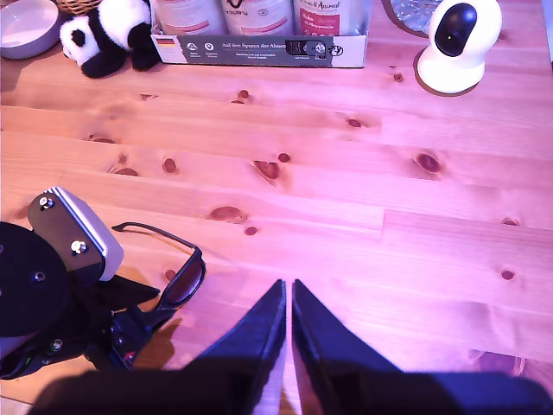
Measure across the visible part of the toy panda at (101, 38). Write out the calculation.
Real size ≈ 13.5 cm
Opposite edges: (63, 46), (150, 30)
Size in the image = sqrt((150 - 63)^2 + (46 - 30)^2) = 88 px
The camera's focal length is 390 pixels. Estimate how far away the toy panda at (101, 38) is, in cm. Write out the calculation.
Distance from the camera = focal length * real size / size in the image = 390 * 13.5 / 88 = 59.8 cm
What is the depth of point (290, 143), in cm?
51.4
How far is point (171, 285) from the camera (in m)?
0.39
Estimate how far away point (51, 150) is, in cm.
54.7
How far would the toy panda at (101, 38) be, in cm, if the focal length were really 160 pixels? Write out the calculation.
Distance from the camera = focal length * real size / size in the image = 160 * 13.5 / 88 = 24.5 cm
